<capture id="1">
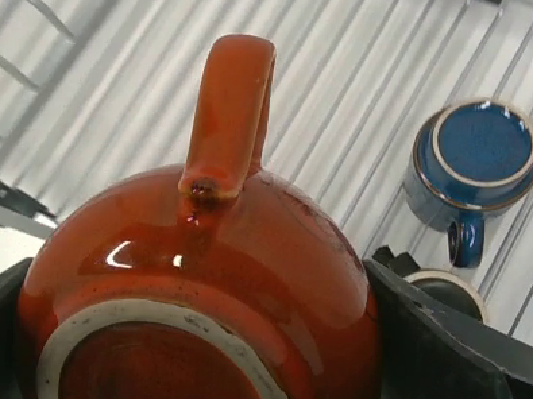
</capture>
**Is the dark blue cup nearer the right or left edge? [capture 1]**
right

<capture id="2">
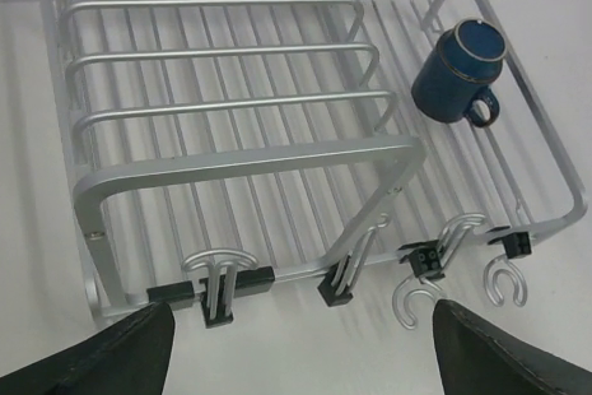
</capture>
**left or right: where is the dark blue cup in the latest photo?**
right

